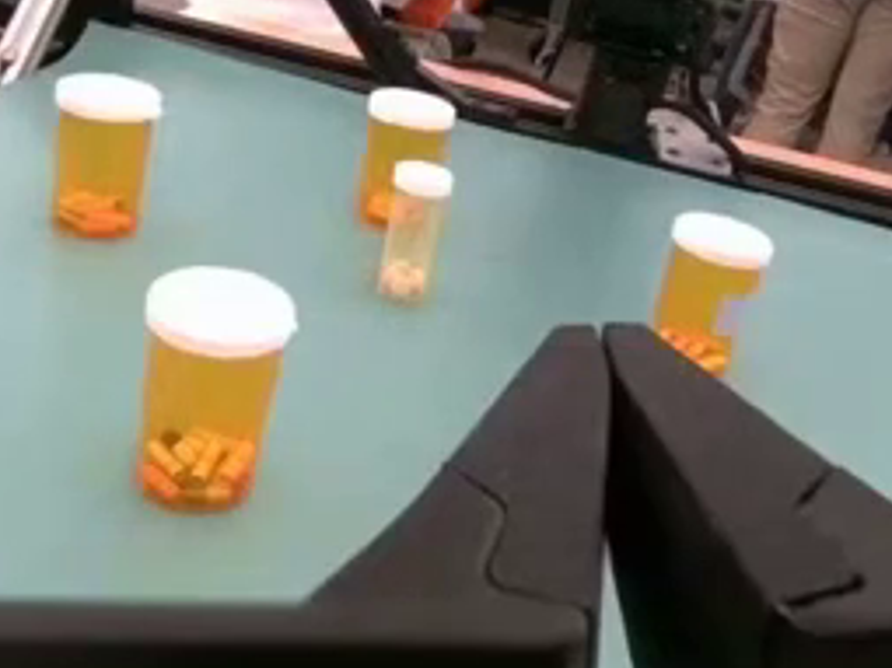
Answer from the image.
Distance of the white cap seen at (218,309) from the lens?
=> The depth is 13.6 inches.
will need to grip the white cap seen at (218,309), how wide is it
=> It measures about 1.7 inches.
